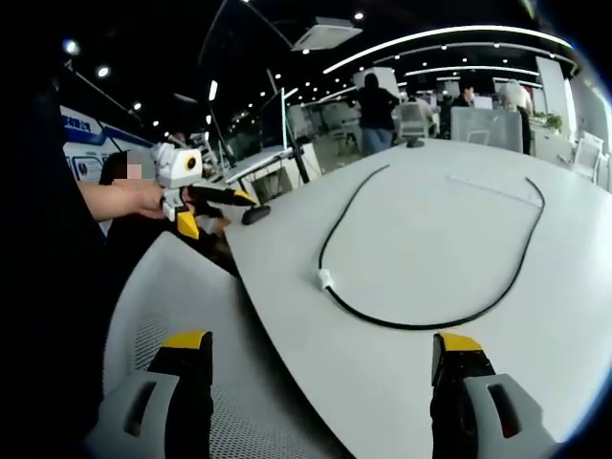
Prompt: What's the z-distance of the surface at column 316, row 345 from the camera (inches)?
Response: About 8.5 inches.

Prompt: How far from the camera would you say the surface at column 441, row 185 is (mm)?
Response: Estimated at 455 millimeters.

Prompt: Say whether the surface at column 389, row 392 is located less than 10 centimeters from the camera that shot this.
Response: No.

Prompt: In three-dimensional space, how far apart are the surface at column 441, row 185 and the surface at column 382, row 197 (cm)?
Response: Estimated: 17.4 centimeters.

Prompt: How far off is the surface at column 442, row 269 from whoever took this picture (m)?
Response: It's about 0.247 meters away.

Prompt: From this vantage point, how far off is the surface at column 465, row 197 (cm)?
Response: About 37.5 centimeters from the camera.

